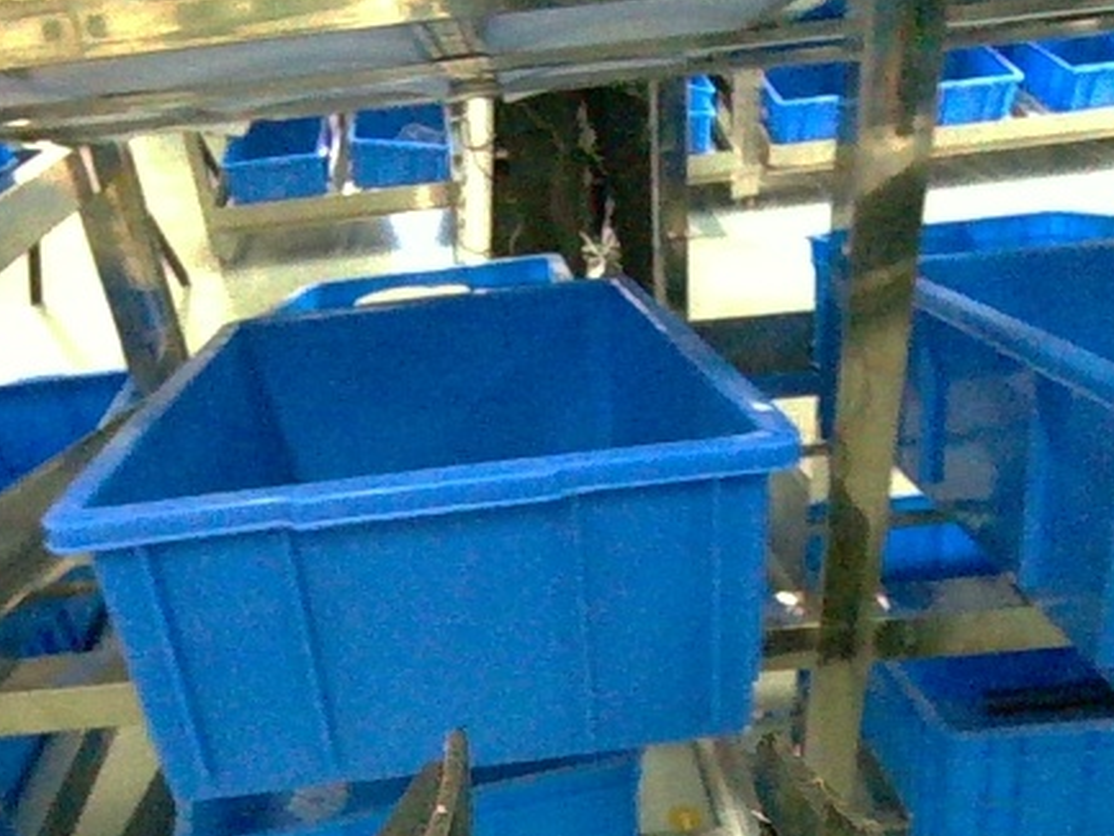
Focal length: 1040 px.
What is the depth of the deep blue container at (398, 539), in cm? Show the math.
True span ≈ 30.9 cm
Opposite edges: (102, 576), (766, 495)
Span in pixels = √((766 − 102)² + (576 − 495)²) = 669 px
Depth = focal length × true span ÷ span in pixels = 1040 × 30.9 ÷ 669 = 48.0 cm
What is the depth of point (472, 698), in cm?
52.7
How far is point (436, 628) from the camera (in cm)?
50.4
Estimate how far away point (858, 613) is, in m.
0.661
